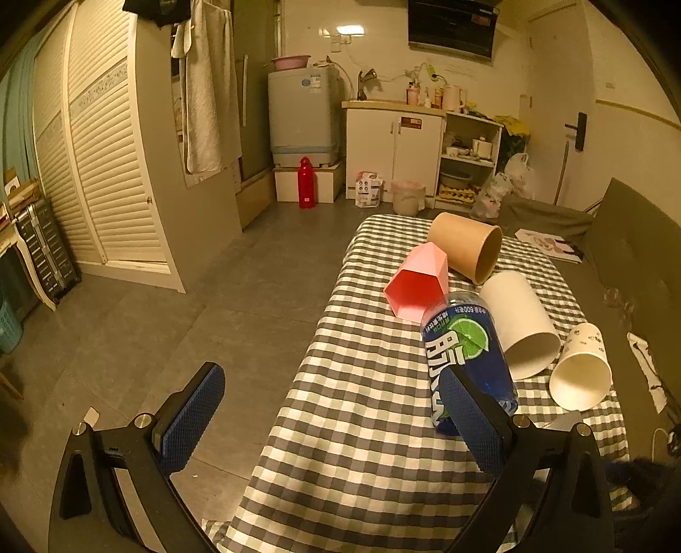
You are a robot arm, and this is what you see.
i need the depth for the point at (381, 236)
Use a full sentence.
The range from the camera to the point at (381, 236) is 16.9in.

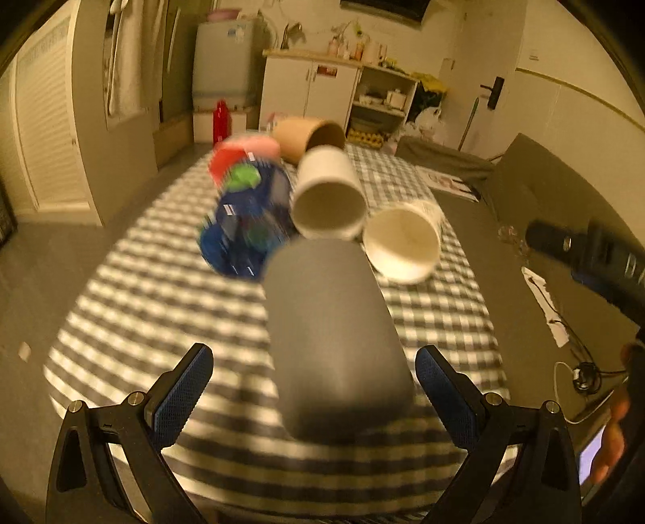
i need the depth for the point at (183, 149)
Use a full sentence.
The range from the camera to the point at (183, 149) is 62.0in.

